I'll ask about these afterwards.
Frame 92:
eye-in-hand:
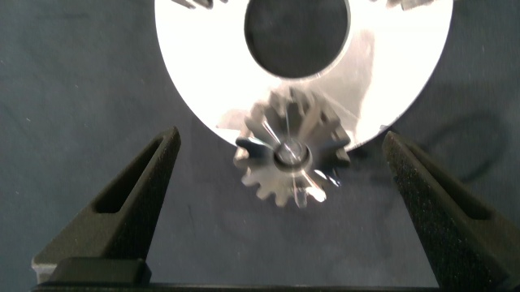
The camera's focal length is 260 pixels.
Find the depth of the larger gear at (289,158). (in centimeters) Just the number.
10.7

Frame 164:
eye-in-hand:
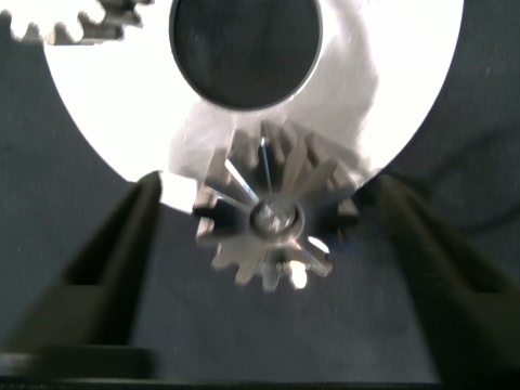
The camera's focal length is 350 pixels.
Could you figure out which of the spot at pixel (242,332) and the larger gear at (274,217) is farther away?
spot at pixel (242,332)

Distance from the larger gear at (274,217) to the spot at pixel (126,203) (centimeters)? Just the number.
4.5

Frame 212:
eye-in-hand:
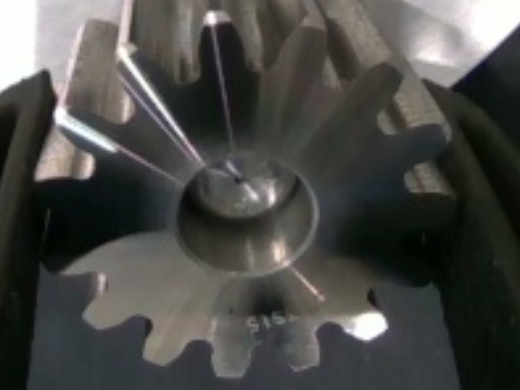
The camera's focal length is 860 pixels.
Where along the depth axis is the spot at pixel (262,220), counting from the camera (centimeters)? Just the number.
10.9

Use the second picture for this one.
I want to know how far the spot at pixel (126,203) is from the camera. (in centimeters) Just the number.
10.3

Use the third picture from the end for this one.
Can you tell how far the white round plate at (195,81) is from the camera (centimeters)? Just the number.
14.3

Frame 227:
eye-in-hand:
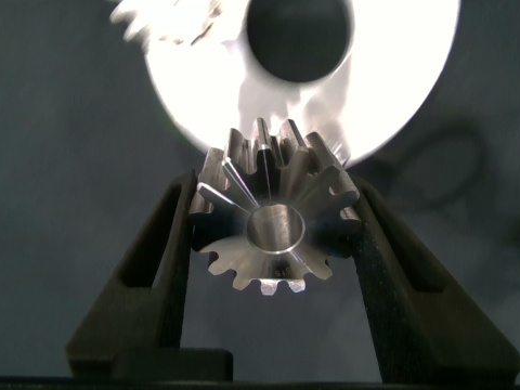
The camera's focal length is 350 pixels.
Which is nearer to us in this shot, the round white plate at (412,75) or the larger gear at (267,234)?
larger gear

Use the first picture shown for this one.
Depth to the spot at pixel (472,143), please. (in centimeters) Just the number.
14.7

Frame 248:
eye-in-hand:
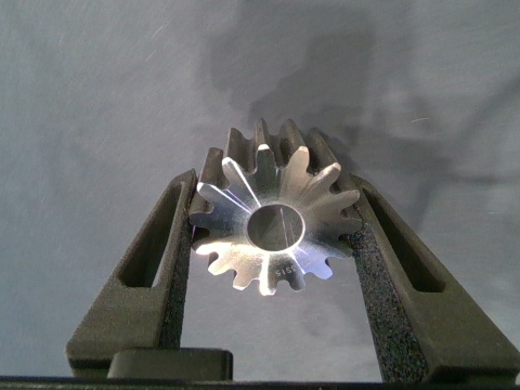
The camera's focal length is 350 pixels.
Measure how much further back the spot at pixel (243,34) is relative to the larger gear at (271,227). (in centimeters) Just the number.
3.7

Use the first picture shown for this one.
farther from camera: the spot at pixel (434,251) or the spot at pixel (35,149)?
spot at pixel (35,149)

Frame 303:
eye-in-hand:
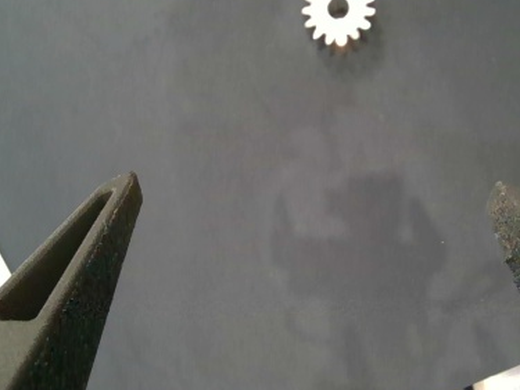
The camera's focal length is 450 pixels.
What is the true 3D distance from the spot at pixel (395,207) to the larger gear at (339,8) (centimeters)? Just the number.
15.6

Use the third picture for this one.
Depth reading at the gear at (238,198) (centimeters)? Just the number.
10.9

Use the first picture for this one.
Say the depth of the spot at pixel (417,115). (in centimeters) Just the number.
14.4

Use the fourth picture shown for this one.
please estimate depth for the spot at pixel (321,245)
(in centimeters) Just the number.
10.6

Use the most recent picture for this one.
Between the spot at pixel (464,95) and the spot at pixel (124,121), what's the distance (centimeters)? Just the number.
27.5

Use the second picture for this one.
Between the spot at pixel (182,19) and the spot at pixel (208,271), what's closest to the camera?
spot at pixel (182,19)

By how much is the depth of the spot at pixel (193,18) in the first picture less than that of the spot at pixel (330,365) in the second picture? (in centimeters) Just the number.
5.5

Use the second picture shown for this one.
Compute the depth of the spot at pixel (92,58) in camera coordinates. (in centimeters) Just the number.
12.2

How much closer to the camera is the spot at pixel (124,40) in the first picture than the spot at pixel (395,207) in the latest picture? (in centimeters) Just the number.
20.7

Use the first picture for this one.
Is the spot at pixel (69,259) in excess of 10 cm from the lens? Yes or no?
no

